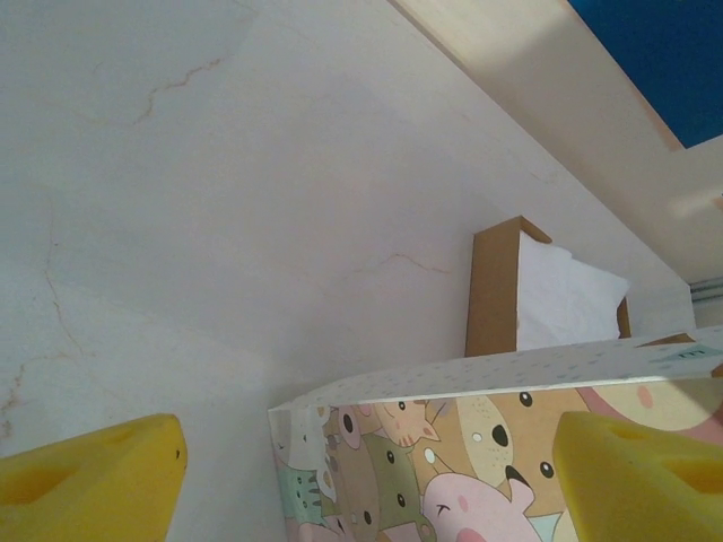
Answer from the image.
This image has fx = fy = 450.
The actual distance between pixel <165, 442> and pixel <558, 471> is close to 8 centimetres.
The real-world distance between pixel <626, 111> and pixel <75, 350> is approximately 65 centimetres.
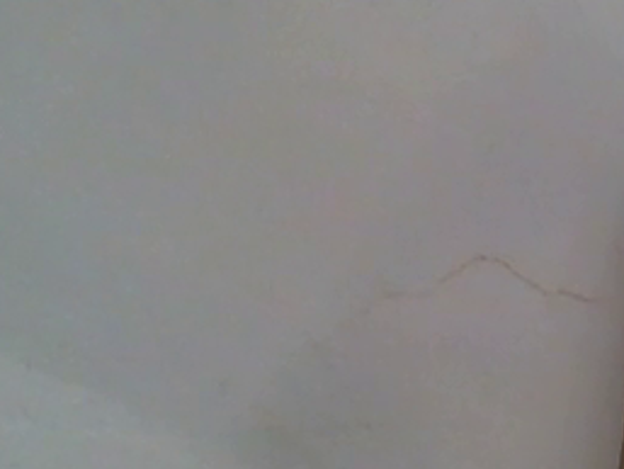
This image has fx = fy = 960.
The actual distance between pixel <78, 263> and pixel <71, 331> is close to 2 centimetres.
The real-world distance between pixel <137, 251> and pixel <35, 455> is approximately 7 centimetres.
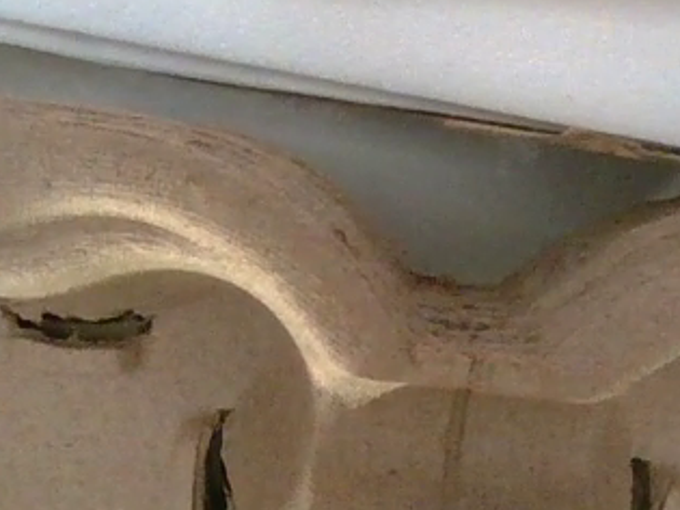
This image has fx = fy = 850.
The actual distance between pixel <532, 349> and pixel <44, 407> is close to 8 centimetres.
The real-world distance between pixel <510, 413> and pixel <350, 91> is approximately 5 centimetres.
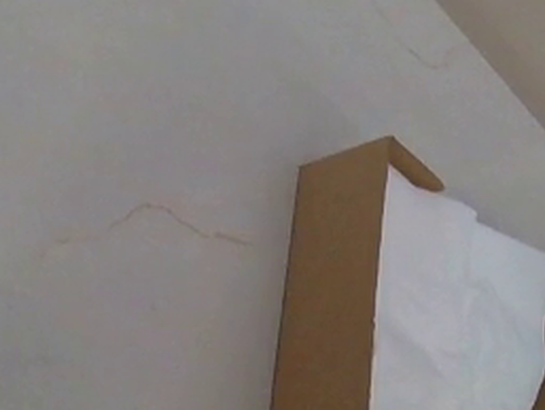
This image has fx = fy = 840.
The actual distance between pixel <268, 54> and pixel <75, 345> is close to 21 centimetres.
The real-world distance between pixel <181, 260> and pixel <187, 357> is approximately 4 centimetres.
